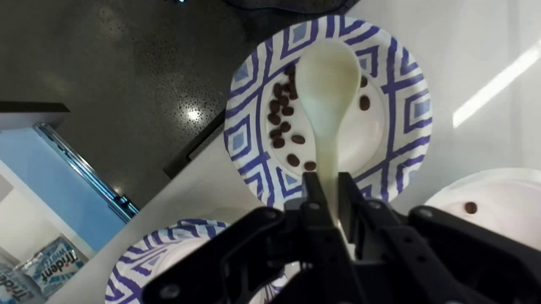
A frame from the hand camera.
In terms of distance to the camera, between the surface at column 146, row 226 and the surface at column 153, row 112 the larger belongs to the surface at column 153, row 112.
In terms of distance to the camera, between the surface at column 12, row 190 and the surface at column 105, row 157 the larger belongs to the surface at column 105, row 157.
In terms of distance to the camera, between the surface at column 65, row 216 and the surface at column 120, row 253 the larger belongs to the surface at column 65, row 216.
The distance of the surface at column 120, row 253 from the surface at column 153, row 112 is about 88 cm.
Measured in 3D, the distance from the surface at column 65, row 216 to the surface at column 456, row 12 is 44 cm.
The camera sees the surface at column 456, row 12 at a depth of 24 cm.
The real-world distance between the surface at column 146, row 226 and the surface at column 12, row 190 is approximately 27 cm.
